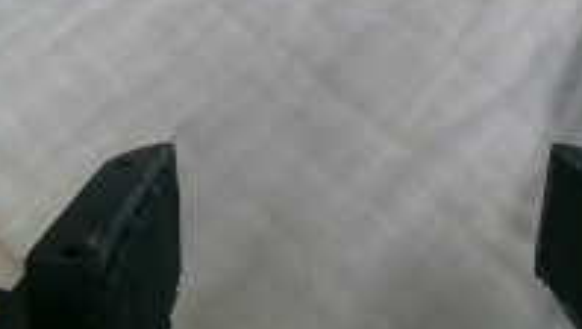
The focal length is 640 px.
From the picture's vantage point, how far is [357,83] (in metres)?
0.144

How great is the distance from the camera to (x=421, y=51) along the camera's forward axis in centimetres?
14.7

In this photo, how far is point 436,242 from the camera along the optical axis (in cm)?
12.8

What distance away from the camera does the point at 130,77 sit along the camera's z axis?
14.7 cm

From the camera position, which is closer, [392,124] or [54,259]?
[54,259]

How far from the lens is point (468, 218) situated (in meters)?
0.130

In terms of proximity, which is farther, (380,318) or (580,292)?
(380,318)

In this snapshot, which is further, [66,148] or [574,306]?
[66,148]

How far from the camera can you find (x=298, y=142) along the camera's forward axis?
0.138 m

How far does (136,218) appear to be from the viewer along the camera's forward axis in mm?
81

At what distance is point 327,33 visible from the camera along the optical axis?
0.492ft

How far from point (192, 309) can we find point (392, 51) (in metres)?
0.073

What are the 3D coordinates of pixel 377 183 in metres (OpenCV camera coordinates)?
(0.018, 0.004, 0.134)

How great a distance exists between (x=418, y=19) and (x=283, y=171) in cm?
5.1

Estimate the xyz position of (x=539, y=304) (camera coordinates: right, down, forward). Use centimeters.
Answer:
(4.8, 2.7, 12.2)

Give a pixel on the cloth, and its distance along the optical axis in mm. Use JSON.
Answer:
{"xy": [345, 4], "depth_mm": 154}

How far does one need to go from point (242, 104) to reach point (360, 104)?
1.03 inches
